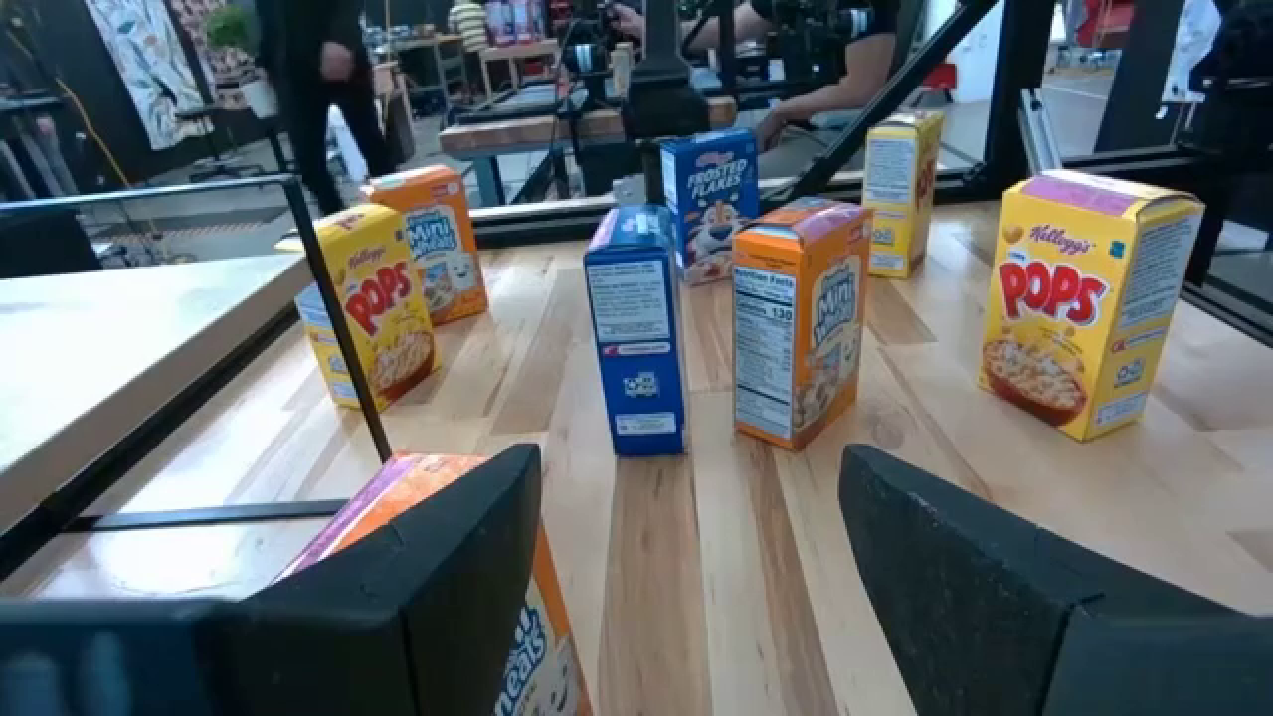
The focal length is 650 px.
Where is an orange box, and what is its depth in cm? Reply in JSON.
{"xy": [422, 191], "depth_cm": 52.1}
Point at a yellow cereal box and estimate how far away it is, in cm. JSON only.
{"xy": [1098, 231], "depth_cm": 29.9}
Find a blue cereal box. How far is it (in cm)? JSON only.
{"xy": [709, 160], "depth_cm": 53.9}
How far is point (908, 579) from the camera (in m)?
0.08
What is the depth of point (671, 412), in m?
0.35
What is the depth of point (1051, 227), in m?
0.32
